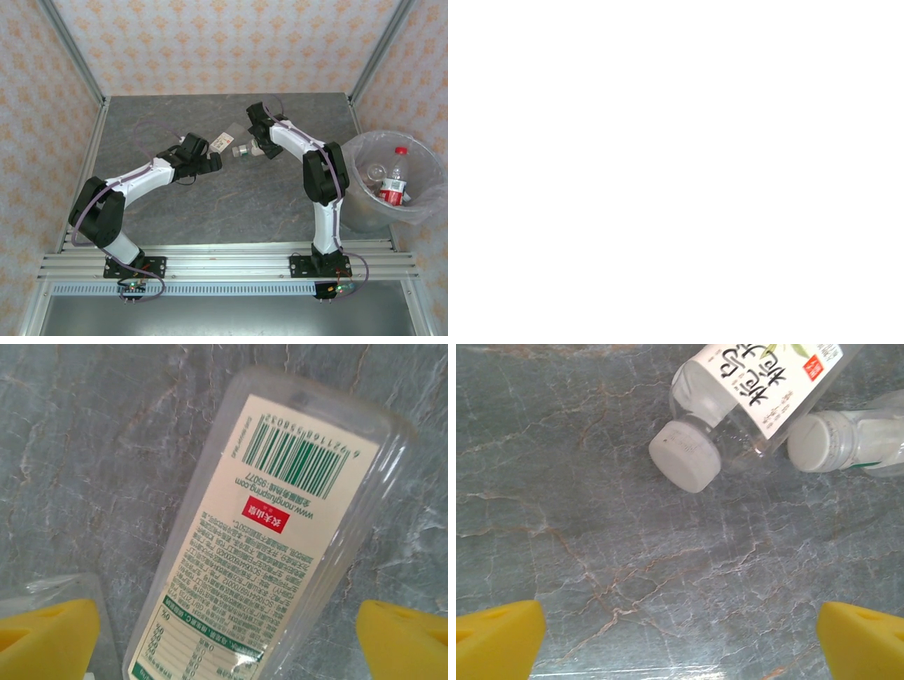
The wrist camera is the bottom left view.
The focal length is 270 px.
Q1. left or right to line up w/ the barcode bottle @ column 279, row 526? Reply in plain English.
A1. With the gripper as reference, the barcode bottle @ column 279, row 526 sits to the right.

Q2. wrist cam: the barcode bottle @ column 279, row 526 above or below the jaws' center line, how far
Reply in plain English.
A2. The end-effector-frame vertical offset from the gripper line to the barcode bottle @ column 279, row 526 comes out to 35 millimeters up.

